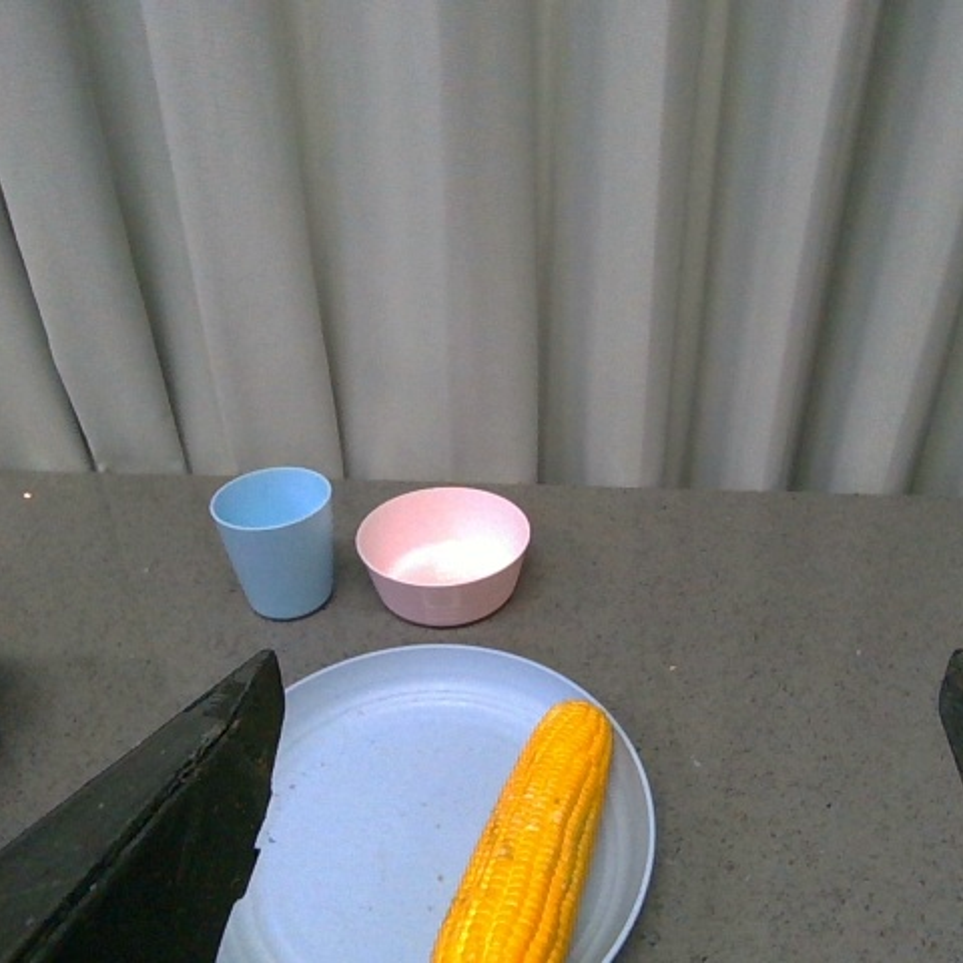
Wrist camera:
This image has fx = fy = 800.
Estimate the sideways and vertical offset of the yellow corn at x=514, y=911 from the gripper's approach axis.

Shift 15 mm to the left and 233 mm down.

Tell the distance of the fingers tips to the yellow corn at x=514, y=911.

About 259 mm straight-line.

